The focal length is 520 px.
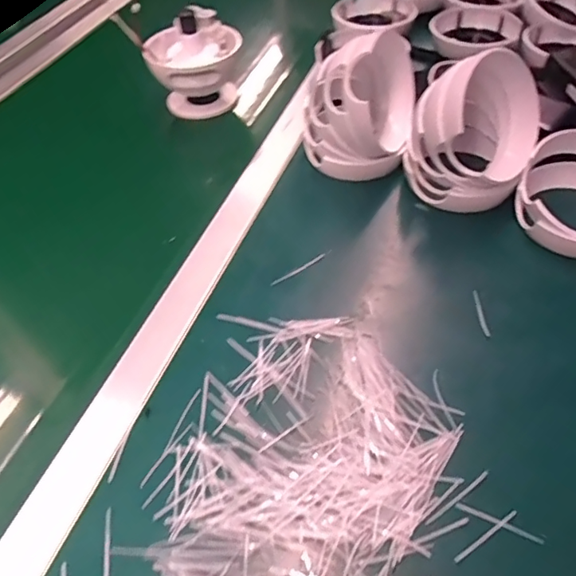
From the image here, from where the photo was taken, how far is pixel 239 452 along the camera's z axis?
371 mm

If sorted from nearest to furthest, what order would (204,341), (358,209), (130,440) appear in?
(130,440)
(204,341)
(358,209)

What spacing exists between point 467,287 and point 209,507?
281 millimetres

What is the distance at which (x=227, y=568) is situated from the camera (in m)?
0.322

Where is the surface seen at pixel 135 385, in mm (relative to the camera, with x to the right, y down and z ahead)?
(-120, 77, 413)

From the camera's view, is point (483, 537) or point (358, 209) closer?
point (483, 537)

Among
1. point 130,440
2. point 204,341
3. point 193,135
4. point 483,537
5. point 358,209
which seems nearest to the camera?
point 483,537

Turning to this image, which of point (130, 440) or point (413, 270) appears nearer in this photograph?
point (130, 440)

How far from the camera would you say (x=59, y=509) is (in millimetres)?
353

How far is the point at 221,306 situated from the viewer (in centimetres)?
45.9

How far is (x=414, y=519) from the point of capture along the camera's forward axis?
33.4 centimetres

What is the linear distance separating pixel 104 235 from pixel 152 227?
0.074 meters

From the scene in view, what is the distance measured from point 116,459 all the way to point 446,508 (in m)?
0.227

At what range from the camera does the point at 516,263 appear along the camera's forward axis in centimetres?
47.4

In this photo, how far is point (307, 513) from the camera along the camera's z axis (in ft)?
1.110

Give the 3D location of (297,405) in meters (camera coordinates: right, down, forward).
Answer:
(0.007, 0.088, 0.392)

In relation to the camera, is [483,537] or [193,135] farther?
[193,135]

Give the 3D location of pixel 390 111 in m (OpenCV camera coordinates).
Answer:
(0.114, -0.195, 0.580)

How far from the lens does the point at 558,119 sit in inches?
22.80

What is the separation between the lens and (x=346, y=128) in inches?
20.15

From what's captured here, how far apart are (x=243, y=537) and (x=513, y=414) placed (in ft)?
0.693

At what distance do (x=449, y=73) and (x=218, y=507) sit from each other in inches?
15.81

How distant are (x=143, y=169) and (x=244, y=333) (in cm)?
36.5
